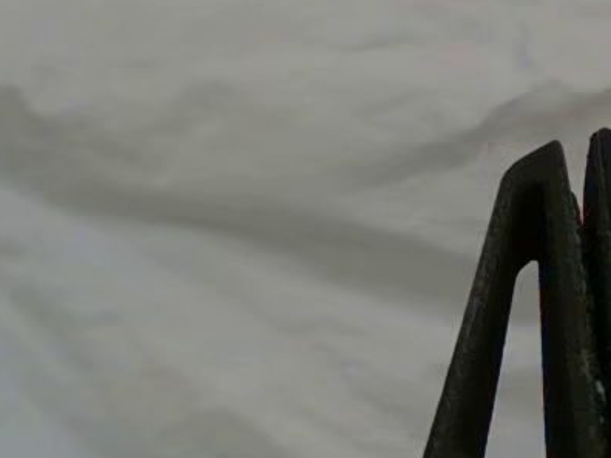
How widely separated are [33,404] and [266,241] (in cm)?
14.8

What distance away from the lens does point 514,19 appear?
0.507 meters

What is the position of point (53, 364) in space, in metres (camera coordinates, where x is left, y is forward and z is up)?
(0.128, 0.565, -0.071)

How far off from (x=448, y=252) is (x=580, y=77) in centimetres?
10.8

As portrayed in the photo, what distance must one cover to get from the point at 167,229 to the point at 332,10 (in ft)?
0.479

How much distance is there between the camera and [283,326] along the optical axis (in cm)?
53.4

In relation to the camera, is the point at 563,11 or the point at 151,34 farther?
the point at 151,34

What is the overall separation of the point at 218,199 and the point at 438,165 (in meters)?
0.119

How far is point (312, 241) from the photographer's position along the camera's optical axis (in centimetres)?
52.5

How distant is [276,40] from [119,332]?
0.175 meters

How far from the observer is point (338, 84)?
1.695 feet

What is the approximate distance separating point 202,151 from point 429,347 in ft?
0.508

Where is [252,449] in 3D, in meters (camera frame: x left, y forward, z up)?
(0.023, 0.514, -0.109)

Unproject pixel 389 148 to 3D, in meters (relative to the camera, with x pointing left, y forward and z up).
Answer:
(-0.044, 0.503, 0.040)

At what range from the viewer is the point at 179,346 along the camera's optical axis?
1.786ft

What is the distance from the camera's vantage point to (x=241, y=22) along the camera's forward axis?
1.796 feet

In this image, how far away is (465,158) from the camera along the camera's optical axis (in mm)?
492

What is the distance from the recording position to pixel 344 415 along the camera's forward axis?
1.658 feet

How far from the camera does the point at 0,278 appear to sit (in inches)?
22.97
